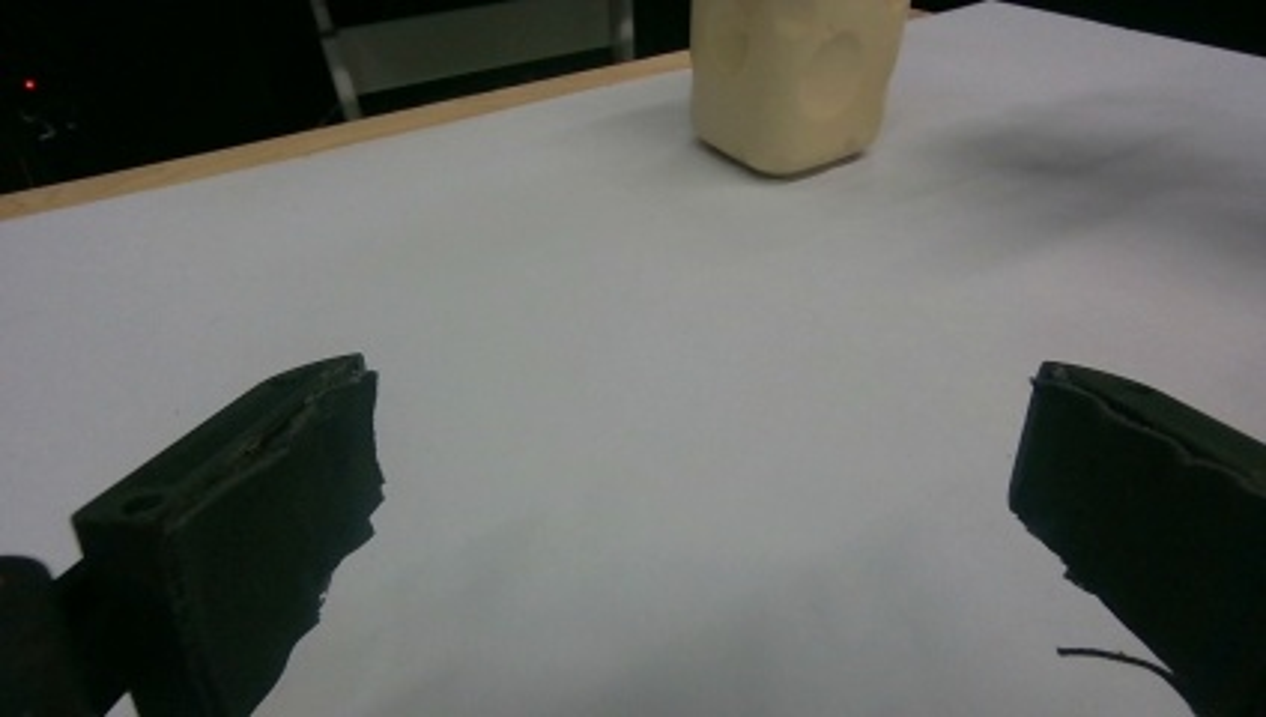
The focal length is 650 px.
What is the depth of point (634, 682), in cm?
14.6
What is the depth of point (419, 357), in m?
0.234
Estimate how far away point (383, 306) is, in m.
0.257
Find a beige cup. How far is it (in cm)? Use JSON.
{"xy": [792, 55], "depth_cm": 28.5}
